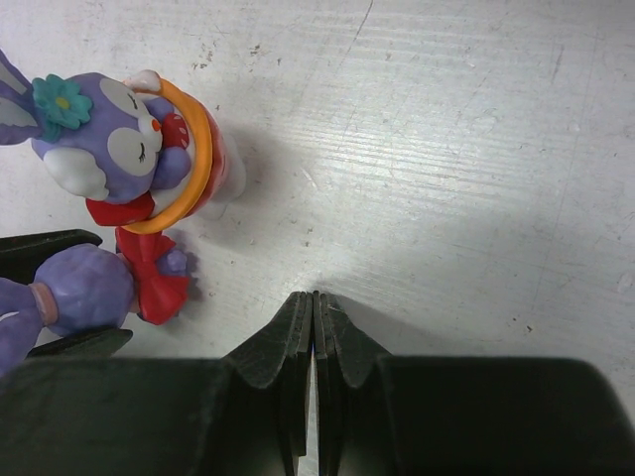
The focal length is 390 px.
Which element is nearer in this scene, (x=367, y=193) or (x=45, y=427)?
(x=45, y=427)

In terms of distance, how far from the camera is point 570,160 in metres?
0.12

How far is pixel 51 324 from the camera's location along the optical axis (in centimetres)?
12.9

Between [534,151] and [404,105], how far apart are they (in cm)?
4.6

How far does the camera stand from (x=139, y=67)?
182 millimetres

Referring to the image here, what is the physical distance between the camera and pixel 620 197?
118 millimetres

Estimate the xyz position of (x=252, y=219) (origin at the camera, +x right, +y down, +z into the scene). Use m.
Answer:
(-0.026, -0.007, 0.163)

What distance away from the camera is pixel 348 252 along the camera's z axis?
0.15 metres

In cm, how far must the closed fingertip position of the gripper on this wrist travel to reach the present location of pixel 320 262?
1.1

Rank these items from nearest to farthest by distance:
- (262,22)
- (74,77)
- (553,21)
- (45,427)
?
(45,427) → (74,77) → (553,21) → (262,22)

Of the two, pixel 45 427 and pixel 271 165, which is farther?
pixel 271 165

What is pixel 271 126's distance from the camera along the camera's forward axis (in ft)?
0.52

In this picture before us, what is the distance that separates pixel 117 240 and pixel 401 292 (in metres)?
0.11

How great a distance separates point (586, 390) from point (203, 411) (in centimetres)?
3.1

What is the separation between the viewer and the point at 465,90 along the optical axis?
0.435ft

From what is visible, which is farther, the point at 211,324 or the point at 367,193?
the point at 211,324

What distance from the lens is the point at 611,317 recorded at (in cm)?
11.9

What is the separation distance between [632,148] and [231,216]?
0.464ft

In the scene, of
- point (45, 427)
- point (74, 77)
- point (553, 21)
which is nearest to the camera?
point (45, 427)

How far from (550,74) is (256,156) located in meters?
0.11

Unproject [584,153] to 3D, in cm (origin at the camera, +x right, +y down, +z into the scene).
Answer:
(8.4, -2.6, 12.1)

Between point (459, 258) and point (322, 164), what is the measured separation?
0.201 ft

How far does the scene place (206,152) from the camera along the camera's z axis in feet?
0.40

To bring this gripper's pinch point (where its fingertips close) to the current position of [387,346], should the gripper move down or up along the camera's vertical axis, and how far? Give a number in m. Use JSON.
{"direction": "down", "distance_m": 0.022}

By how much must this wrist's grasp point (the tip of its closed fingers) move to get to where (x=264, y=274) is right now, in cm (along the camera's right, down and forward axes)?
(-1.8, -0.3, 1.2)

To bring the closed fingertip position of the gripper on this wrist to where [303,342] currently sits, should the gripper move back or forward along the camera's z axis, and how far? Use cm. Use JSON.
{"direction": "back", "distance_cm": 5.0}

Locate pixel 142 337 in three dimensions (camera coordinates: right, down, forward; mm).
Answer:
(-83, 48, 185)
